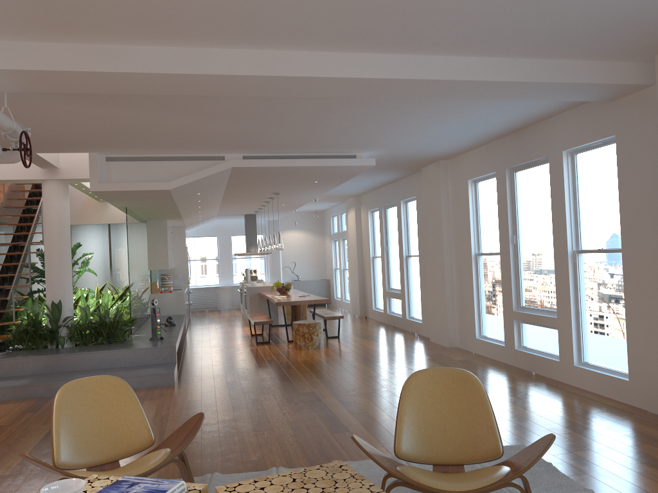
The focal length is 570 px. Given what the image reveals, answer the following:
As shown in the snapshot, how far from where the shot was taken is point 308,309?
15304 millimetres

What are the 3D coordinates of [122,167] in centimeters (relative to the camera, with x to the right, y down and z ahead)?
(-243, -93, 670)

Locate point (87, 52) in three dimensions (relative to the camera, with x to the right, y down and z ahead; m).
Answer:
(-1.51, -1.22, 3.56)

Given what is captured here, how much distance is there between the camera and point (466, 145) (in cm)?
714

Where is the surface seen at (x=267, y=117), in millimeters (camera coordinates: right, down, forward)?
(-565, -1192, 5247)

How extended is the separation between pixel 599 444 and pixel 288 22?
3.49m

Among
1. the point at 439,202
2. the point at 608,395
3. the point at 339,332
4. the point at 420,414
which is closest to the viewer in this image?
the point at 420,414

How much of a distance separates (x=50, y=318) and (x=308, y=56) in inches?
215

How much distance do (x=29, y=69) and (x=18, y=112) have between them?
1431 millimetres

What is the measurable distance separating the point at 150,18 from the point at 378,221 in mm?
8997

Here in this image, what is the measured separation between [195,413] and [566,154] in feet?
14.4

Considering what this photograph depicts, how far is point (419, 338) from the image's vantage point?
9.19 meters

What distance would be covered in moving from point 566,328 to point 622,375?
2.53 feet

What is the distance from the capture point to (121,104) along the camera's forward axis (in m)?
4.61

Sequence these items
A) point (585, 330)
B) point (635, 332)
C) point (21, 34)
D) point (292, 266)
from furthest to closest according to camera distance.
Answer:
point (292, 266) > point (585, 330) > point (635, 332) > point (21, 34)

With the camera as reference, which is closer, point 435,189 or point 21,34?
point 21,34

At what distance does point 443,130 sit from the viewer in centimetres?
620

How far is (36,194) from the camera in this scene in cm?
1047

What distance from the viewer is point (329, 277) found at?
16257 mm

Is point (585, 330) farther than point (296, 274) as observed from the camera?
No

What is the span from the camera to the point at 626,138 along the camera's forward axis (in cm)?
481

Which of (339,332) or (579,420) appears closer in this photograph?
(579,420)

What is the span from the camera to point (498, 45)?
3926 mm
